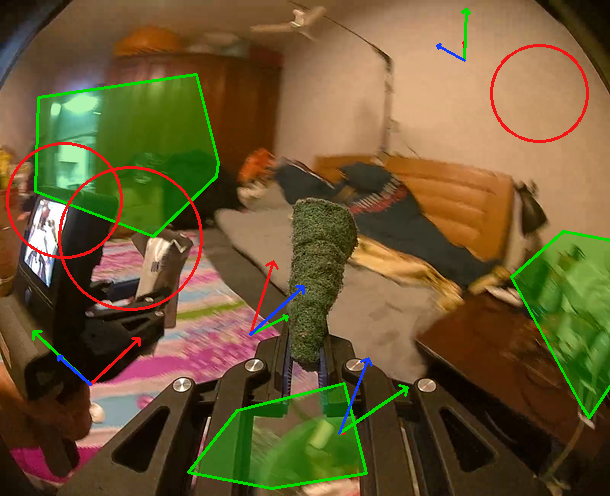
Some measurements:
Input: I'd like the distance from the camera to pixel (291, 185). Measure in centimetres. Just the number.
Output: 150.7
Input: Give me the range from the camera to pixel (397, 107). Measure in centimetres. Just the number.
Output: 114.5
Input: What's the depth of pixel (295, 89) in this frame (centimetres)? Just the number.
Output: 197.5
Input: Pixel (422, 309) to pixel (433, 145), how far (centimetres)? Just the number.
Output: 97.6
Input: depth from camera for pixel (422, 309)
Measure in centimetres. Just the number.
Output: 53.9
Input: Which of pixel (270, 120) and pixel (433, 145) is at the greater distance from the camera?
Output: pixel (270, 120)
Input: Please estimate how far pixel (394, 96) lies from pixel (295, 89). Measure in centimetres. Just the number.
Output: 130.0
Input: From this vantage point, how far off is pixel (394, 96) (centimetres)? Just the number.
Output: 114.0
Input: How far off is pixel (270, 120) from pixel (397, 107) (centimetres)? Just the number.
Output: 161.2
